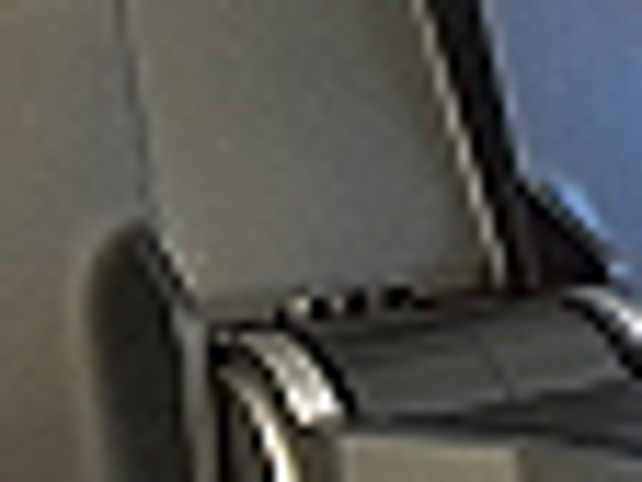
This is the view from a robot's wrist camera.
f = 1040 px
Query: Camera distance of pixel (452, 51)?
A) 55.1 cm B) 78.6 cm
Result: A) 55.1 cm
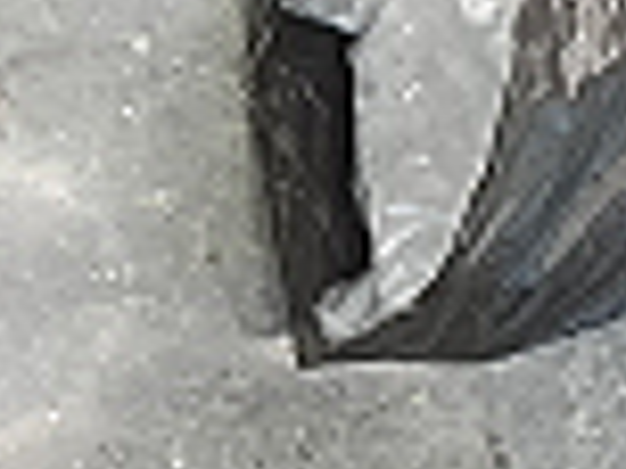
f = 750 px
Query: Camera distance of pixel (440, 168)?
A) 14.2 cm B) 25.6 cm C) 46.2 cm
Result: B) 25.6 cm
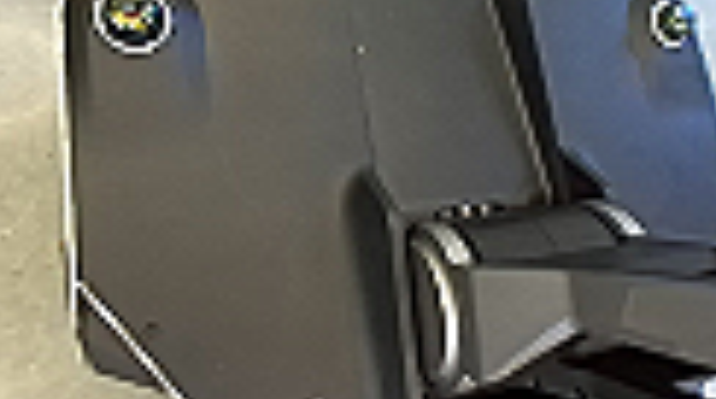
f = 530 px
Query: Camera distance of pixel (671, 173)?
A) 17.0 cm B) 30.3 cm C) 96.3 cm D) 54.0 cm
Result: D) 54.0 cm
